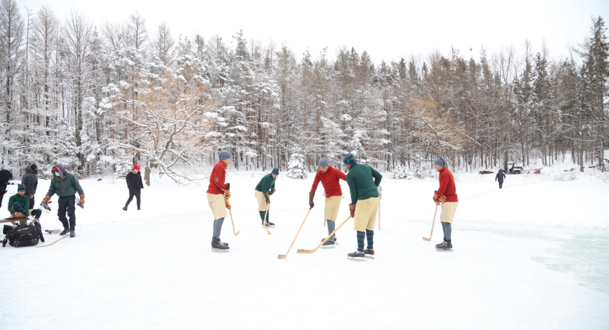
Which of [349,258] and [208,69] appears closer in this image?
[349,258]

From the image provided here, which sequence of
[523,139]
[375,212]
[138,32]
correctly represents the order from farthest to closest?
1. [523,139]
2. [138,32]
3. [375,212]

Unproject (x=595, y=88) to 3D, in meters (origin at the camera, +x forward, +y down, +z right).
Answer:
(24.19, -6.64, 25.13)

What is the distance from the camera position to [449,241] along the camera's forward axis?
5.64 m

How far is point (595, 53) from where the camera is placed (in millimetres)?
23906

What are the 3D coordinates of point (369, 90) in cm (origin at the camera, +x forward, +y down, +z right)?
(2959, -791, 683)

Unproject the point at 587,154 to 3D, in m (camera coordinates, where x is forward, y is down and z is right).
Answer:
(26.20, -0.97, 26.51)

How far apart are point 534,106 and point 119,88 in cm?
4625

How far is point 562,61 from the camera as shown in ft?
108

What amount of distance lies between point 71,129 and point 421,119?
109 feet

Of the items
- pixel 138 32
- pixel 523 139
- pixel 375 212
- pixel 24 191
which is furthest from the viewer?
pixel 523 139

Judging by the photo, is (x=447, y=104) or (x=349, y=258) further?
(x=447, y=104)

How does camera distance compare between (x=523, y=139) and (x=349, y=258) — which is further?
(x=523, y=139)

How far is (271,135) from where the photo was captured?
3341 centimetres

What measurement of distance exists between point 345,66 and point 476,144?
19600 millimetres

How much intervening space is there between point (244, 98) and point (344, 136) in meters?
12.0

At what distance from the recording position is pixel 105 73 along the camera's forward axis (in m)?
28.5

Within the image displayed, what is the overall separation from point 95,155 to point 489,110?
1642 inches

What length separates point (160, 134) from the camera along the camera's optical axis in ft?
59.6

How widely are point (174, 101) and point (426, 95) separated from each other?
25372mm

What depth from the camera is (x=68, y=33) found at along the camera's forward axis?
23766 mm

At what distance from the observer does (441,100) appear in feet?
109

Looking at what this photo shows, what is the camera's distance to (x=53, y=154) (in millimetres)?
22688
